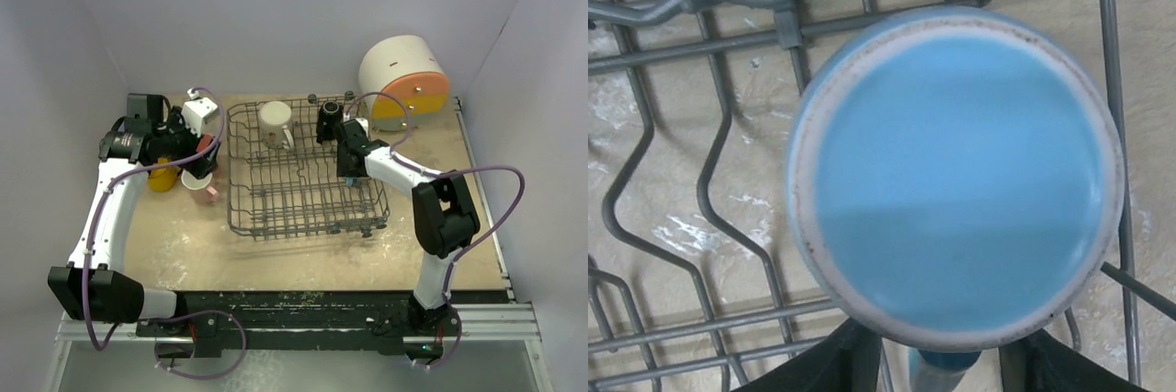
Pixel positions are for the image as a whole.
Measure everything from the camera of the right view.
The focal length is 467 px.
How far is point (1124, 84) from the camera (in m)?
0.183
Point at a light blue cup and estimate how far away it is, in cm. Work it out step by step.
Location: (952, 176)
Opposite edges: (954, 6), (954, 351)
Apparent span = 351 - 6 = 345 px
True span: about 5.9 cm
Depth = focal length * true span / apparent span = 467 * 5.9 / 345 = 8.0 cm
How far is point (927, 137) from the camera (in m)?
0.078
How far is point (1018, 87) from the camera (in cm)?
7.6
